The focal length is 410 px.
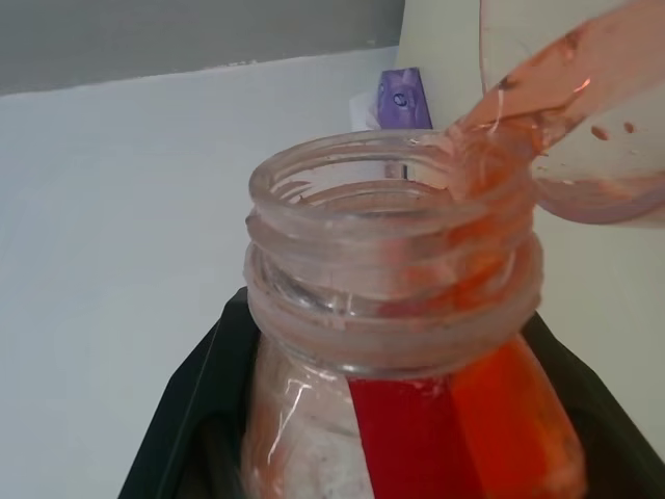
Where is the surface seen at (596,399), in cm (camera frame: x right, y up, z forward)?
(4.4, -2.5, 6.7)

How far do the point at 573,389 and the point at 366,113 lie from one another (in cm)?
65.4

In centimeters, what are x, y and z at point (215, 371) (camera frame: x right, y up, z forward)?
(-1.9, -1.9, 6.6)

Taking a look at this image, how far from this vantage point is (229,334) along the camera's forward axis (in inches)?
2.78

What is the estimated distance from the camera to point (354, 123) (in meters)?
0.675

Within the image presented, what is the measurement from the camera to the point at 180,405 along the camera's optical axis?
63 mm

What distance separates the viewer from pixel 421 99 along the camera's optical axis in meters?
0.626

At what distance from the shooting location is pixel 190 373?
0.067 metres

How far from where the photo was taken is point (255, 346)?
69 mm

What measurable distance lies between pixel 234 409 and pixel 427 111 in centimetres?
62.8

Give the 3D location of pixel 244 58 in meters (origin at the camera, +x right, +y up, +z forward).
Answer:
(-0.174, 0.378, 0.798)

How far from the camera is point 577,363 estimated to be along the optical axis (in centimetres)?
7.2

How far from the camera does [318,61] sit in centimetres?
81.4

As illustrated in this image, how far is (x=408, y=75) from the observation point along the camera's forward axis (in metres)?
0.637
